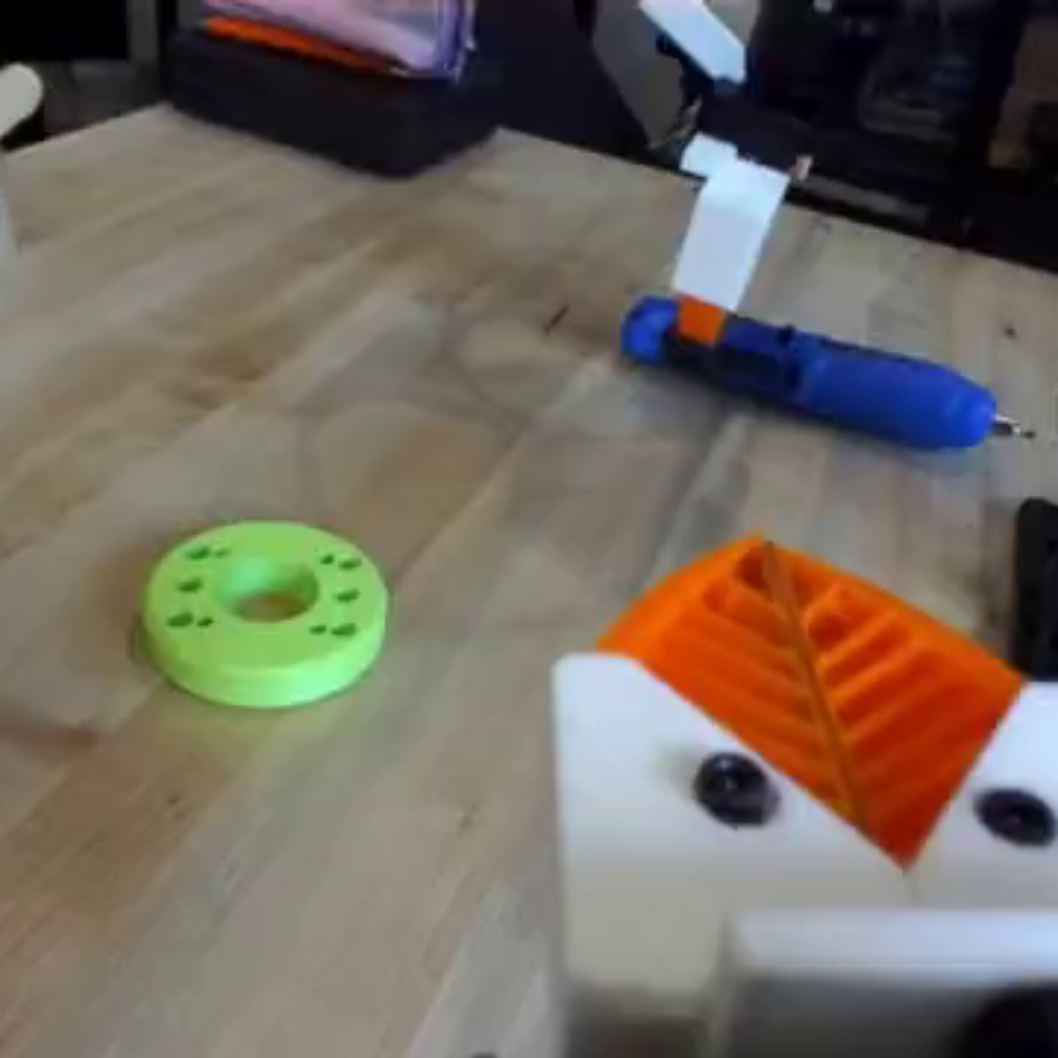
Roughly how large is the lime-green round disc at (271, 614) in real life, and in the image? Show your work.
Real size ≈ 8.7 cm
Opposite edges: (142, 614), (386, 614)
Size in the image = 386 - 142 = 244 px
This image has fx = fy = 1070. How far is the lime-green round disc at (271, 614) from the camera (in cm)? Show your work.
Distance = focal length · real size / size in the image = 1070 · 8.7 / 244 = 38.2 cm
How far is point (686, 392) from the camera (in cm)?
62.3
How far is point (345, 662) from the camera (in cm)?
38.3
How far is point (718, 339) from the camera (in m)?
0.60
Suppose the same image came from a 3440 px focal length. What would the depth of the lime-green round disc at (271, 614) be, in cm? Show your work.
Distance = focal length · real size / size in the image = 3440 · 8.7 / 244 = 122.7 cm
